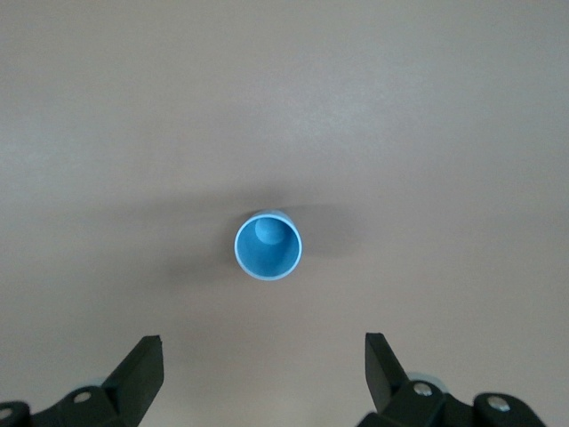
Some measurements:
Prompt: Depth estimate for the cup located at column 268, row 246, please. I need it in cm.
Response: Looks like 49.6 cm.

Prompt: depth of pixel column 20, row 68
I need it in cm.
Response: About 45.5 cm from the camera.

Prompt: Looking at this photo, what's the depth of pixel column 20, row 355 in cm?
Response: About 53.6 cm.

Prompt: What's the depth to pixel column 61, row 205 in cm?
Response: Estimated at 49.1 cm.

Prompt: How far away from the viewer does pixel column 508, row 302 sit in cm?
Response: Looks like 51.0 cm.

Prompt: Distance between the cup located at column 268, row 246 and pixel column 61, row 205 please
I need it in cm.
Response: About 30.4 cm.

